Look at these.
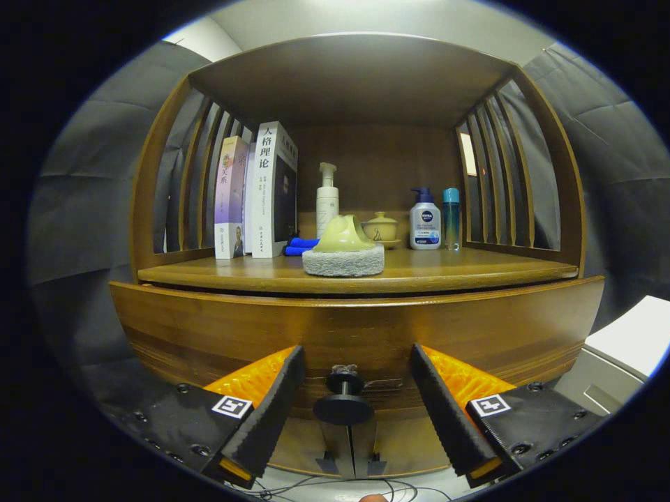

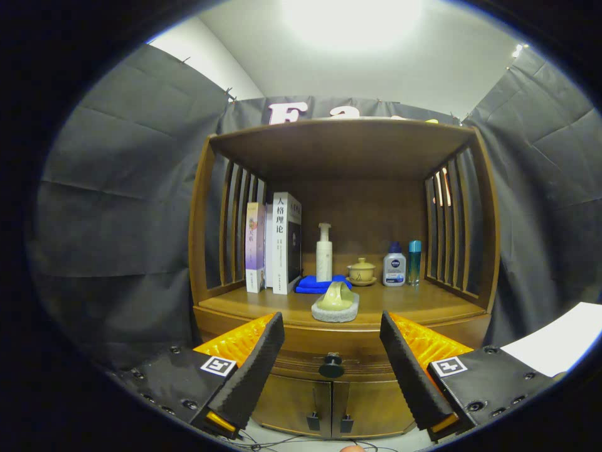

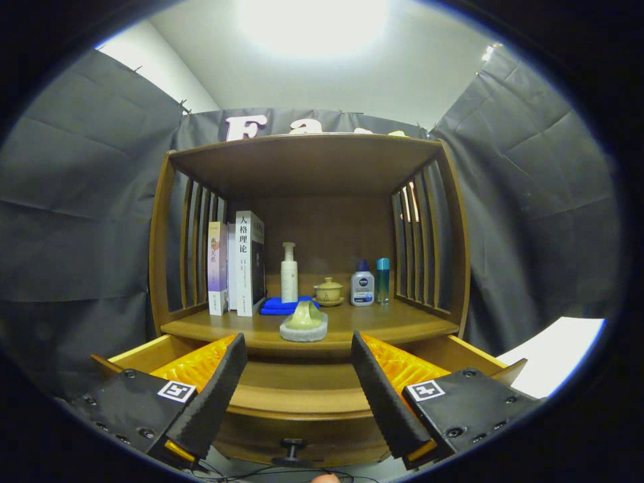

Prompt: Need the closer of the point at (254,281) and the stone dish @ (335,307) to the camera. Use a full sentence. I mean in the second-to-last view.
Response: Of the point at (254,281) and the stone dish @ (335,307), the camera is closer to the stone dish @ (335,307).

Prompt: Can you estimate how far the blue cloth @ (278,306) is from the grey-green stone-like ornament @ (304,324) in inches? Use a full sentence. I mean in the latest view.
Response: The real-world distance between the grey-green stone-like ornament @ (304,324) and the blue cloth @ (278,306) is approximately 7.1 in.

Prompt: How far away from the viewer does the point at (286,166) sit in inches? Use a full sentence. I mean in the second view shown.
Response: Measured from the camera, the point at (286,166) is 21.2 in away.

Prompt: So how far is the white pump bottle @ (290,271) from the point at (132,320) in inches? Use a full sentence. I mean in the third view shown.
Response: The actual distance between the white pump bottle @ (290,271) and the point at (132,320) is close to 28.4 in.

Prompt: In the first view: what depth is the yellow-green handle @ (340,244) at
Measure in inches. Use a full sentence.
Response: The z-distance from the camera to the yellow-green handle @ (340,244) is 7.5 in.

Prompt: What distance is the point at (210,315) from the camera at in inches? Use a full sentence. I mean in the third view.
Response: The camera sees the point at (210,315) at a depth of 16.1 in.

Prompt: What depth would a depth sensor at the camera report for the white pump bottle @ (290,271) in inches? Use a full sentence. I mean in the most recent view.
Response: From where the picture was taken, the white pump bottle @ (290,271) is about 21.3 in away.

